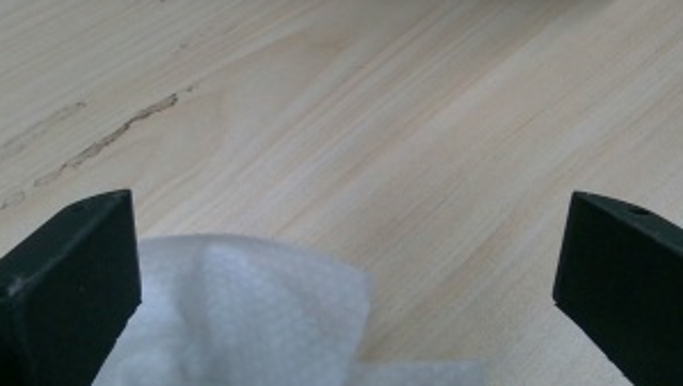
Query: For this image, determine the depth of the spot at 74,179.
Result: 17.1cm
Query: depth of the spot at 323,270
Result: 14.1cm
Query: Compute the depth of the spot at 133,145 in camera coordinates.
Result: 17.9cm
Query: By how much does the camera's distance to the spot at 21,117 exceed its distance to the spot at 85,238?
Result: 11.1cm
